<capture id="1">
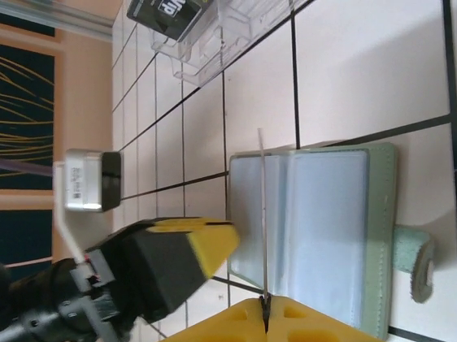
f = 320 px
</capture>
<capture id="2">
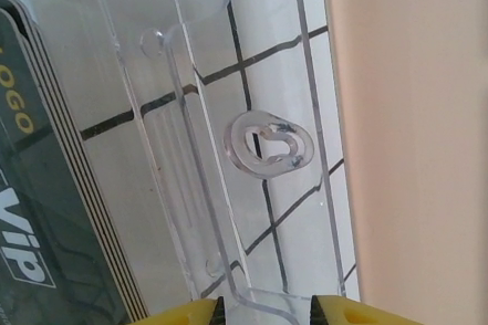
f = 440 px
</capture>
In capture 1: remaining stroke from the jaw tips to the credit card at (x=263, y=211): 13 cm
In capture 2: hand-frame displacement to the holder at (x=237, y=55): Left 1 cm, up 2 cm, forward 16 cm
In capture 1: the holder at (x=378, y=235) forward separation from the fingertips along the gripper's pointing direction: 7 cm
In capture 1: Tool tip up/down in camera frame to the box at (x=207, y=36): Up
